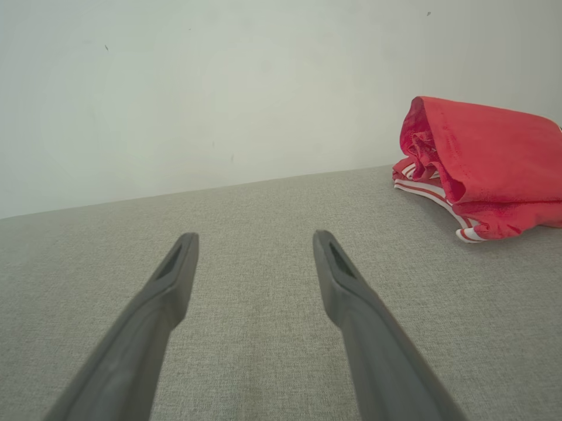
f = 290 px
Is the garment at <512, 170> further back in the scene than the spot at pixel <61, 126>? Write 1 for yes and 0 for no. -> 0
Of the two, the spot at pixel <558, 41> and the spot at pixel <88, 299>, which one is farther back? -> The spot at pixel <558, 41>
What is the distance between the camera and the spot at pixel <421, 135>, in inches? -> 11.9 in
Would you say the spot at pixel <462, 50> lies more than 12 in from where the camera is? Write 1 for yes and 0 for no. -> 1
